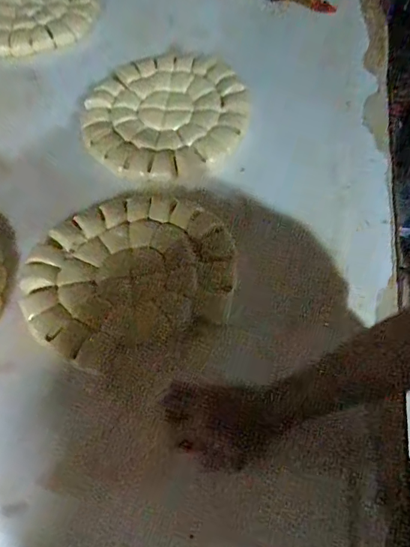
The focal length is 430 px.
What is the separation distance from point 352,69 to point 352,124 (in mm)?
251

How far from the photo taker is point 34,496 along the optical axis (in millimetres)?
458

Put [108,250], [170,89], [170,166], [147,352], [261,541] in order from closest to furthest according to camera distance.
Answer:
[261,541], [147,352], [108,250], [170,166], [170,89]

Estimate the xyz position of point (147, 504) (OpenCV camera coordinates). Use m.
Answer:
(-0.064, 0.261, 0.460)

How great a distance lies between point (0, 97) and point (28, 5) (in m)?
0.199

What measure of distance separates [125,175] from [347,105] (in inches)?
22.60

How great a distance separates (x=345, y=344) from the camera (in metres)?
0.461

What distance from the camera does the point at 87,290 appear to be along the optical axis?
58.0cm

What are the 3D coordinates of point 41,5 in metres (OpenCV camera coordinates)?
(-0.319, -0.517, 0.891)

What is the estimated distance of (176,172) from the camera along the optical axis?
0.707 m

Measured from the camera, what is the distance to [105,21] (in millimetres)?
1203

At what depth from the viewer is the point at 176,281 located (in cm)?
59.4

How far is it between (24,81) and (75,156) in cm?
15.3

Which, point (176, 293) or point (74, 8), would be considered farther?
point (74, 8)

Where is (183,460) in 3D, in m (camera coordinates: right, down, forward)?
(-0.025, 0.217, 0.478)

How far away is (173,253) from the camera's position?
61.2 cm

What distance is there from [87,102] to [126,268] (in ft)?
1.196

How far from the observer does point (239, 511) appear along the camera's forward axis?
0.460 meters

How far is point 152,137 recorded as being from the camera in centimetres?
73.2

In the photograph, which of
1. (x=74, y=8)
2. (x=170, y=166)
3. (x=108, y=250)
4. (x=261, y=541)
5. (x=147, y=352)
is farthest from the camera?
(x=74, y=8)

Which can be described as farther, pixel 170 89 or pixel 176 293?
pixel 170 89

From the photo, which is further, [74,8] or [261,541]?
[74,8]

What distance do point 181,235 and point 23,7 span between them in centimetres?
62.2
